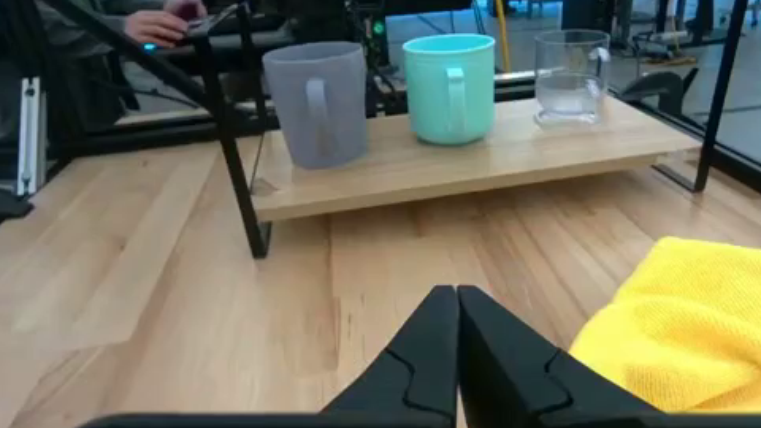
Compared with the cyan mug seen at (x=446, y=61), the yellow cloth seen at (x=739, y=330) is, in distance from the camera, closer.
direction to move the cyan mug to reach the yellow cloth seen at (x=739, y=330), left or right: right
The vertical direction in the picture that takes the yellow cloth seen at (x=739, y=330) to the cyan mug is up.
